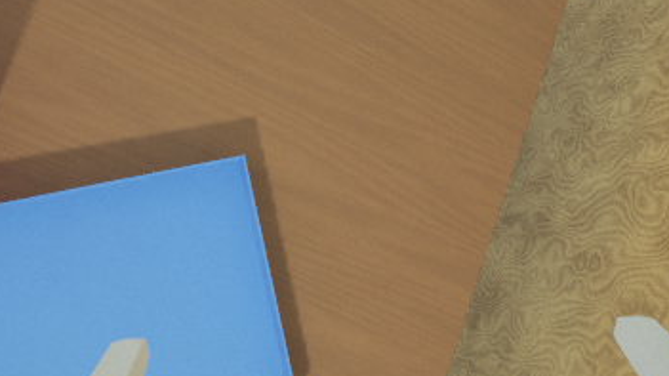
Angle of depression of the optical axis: 71 degrees
